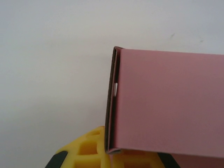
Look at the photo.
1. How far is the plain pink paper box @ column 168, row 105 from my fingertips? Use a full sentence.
The gap from the gripper tips to the plain pink paper box @ column 168, row 105 is around 47 millimeters.
